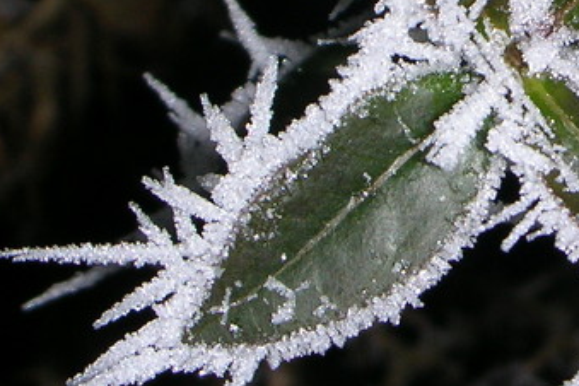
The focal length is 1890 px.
Q: teleop here, will the privet leaf at pixel x=345, y=221 fit between the pads at 23mm open? Answer yes or no.
A: yes
Q: Tell me the distance from the camera to the privet leaf at pixel x=345, y=221. Answer in millimeters.
A: 134
Q: Sanity check: how long is the privet leaf at pixel x=345, y=221 really (millimeters)?
A: 26
